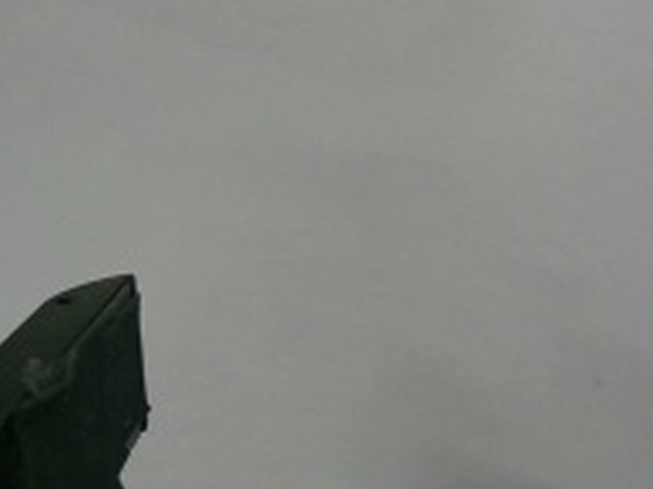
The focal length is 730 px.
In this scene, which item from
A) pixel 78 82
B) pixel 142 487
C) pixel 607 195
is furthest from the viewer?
pixel 78 82

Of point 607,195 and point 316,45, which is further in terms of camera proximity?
point 316,45

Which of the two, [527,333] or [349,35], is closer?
[527,333]

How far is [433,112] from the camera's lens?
0.637 feet

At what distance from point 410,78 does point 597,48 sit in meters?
0.053

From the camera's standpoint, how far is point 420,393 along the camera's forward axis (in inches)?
5.86

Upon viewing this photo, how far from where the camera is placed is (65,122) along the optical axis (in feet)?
0.666

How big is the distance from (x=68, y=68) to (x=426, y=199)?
11.5cm

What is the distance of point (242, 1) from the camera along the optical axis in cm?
22.8

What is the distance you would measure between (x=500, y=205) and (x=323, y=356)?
57 mm

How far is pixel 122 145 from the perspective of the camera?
0.196 m

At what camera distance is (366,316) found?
16.0 centimetres

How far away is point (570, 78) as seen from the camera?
19.8cm

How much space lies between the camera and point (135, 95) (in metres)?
0.207

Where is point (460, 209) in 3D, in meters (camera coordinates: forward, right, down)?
(0.175, 0.032, -0.008)

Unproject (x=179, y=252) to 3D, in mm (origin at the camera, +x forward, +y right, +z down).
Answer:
(174, -35, 2)

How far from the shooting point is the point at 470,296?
6.34 inches

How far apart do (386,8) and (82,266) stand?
0.117 metres

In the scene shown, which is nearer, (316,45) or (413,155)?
(413,155)

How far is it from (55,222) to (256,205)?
1.99 inches

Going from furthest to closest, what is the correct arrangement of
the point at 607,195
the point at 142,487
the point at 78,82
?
the point at 78,82 → the point at 607,195 → the point at 142,487

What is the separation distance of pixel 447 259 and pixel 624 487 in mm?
61

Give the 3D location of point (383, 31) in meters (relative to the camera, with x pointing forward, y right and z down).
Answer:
(0.215, 0.017, -0.062)
